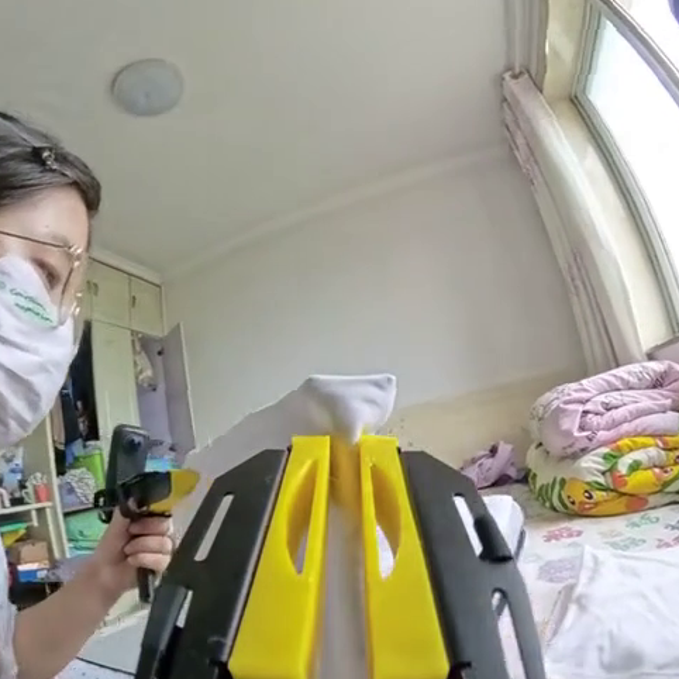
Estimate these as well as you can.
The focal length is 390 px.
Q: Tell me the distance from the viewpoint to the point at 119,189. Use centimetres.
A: 287.0
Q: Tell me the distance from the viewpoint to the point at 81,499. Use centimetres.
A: 245.9
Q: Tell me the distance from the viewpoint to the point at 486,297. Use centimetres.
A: 297.8
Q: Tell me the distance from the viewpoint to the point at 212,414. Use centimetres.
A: 353.1
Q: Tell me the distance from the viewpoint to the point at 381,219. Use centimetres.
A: 341.4
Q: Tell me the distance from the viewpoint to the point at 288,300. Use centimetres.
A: 354.6
